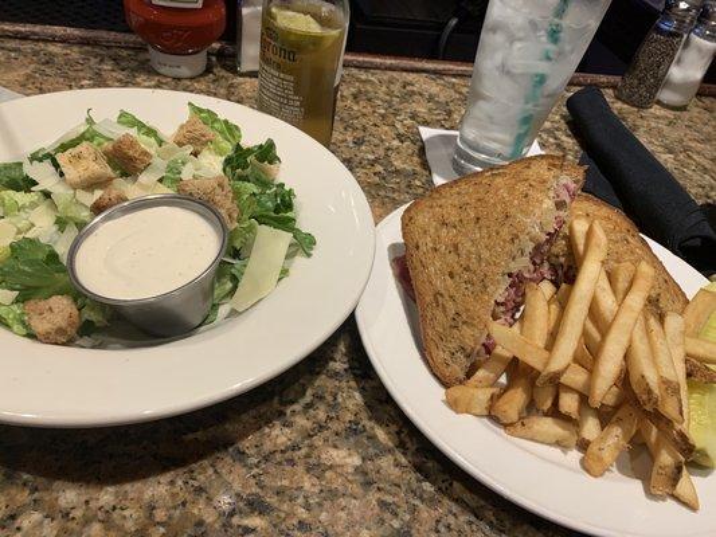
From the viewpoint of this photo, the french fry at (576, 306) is 43 cm away.
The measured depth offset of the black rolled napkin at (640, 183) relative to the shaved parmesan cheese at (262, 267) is 16 cm.
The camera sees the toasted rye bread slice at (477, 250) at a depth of 47 cm.
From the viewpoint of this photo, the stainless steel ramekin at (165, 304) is 41 cm away.
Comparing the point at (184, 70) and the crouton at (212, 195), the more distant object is the point at (184, 70).
